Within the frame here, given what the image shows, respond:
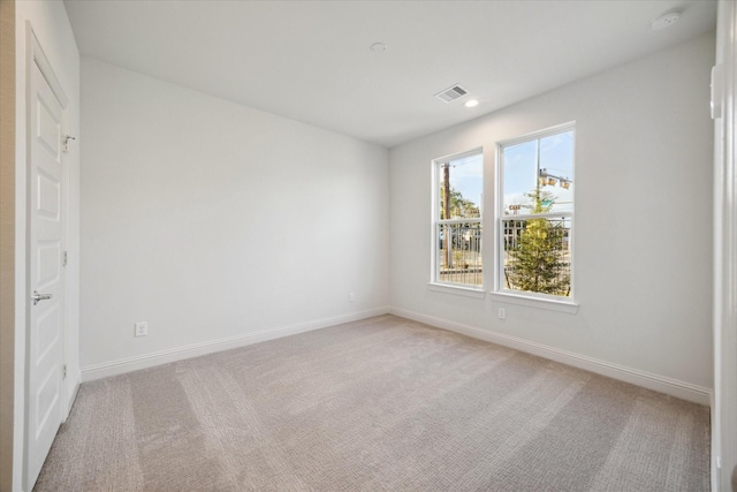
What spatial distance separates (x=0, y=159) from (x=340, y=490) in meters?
1.99

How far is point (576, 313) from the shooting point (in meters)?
2.88

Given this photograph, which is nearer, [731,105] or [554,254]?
[731,105]

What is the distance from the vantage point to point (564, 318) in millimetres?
2949

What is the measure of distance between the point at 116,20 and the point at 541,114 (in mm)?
3626

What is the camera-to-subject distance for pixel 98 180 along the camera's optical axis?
2592mm

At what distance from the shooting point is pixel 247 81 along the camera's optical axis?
2900mm

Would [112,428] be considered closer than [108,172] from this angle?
Yes

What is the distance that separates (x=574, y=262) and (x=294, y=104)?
3.27m

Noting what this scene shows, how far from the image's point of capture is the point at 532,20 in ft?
6.90

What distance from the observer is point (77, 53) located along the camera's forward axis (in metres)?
2.42

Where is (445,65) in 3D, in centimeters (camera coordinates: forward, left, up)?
(263, -65, 154)

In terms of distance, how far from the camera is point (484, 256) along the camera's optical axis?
12.0 feet

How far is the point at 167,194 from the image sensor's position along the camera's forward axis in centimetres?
293

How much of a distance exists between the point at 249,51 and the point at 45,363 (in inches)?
96.0

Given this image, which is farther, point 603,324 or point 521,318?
point 521,318

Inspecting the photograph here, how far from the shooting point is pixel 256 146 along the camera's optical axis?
11.5 feet

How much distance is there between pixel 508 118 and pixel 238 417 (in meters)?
3.75

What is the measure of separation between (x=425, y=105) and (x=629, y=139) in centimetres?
187

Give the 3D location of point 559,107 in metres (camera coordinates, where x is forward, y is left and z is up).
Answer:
(2.98, -1.84, 1.34)

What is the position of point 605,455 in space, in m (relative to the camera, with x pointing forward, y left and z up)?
(1.72, -1.32, -1.17)

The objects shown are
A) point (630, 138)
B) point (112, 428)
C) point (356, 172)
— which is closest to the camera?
point (112, 428)

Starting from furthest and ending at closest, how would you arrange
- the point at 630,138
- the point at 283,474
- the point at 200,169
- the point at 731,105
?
the point at 200,169 → the point at 630,138 → the point at 283,474 → the point at 731,105
